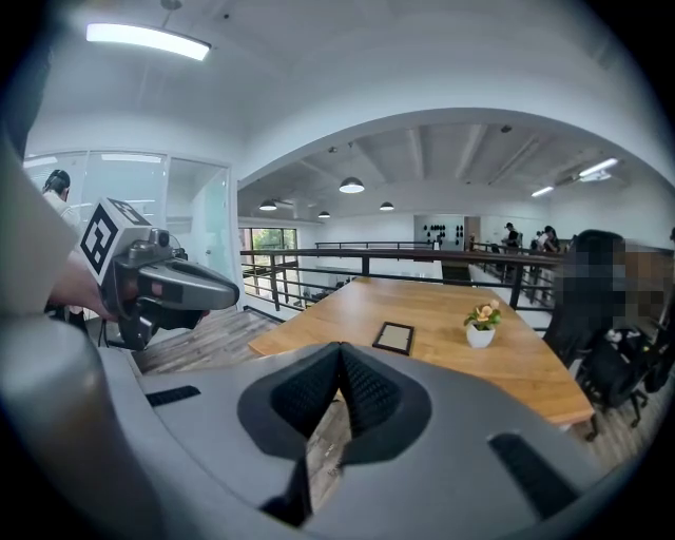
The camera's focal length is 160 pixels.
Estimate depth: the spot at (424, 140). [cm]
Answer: The depth is 295.7 cm.
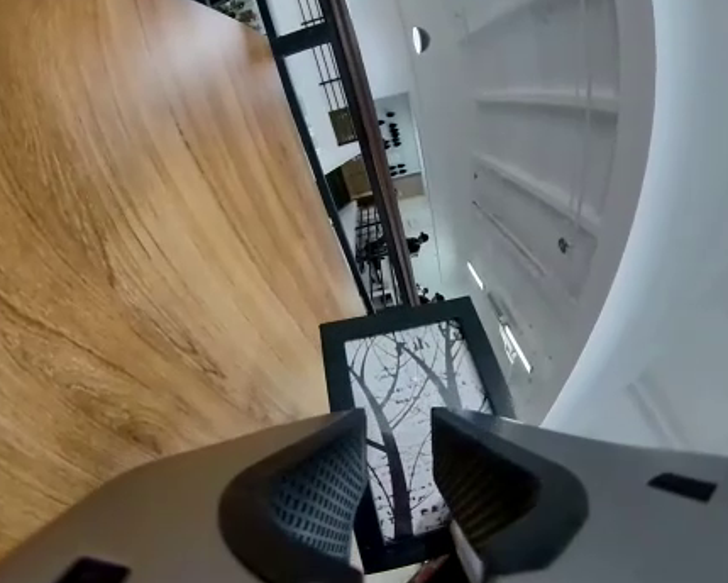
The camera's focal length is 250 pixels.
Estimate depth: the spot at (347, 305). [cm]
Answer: The depth is 82.5 cm.
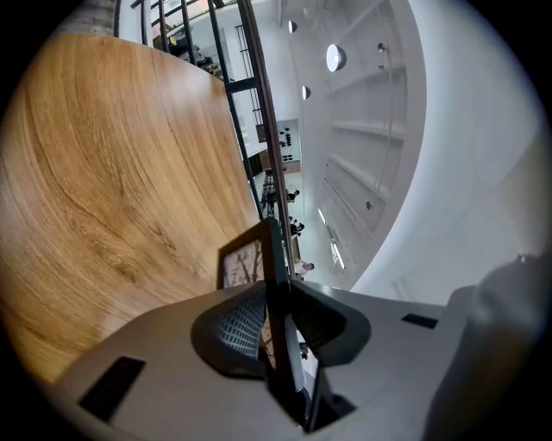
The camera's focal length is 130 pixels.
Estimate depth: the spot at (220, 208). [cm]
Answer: The depth is 42.9 cm.
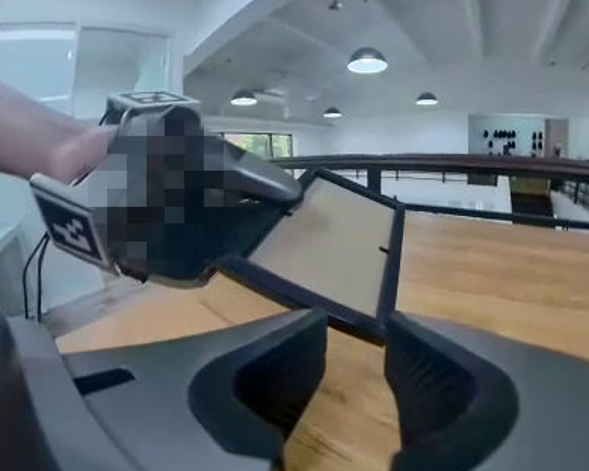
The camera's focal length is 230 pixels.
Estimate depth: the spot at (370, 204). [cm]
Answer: The depth is 21.8 cm.
